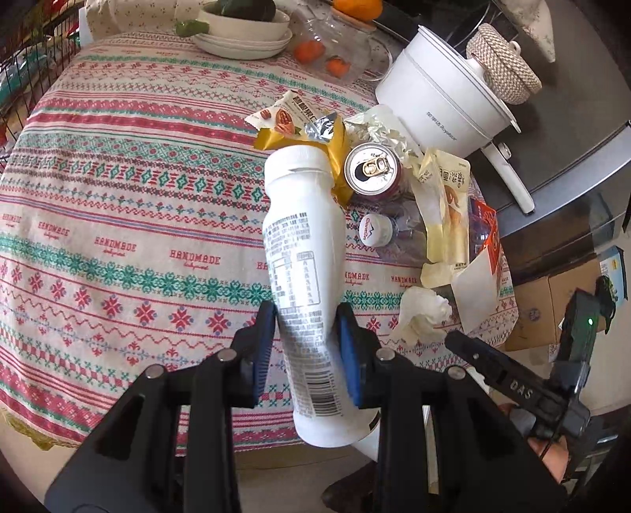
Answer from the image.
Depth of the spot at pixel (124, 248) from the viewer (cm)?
roughly 15.2 centimetres

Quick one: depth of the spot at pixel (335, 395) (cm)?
roughly 10.2 centimetres

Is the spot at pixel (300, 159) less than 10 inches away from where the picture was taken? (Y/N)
Y

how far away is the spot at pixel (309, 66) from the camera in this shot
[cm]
roughly 33.9 centimetres

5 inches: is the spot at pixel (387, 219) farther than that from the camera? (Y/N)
Y

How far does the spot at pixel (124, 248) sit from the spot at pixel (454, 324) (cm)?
roughly 37.1 centimetres

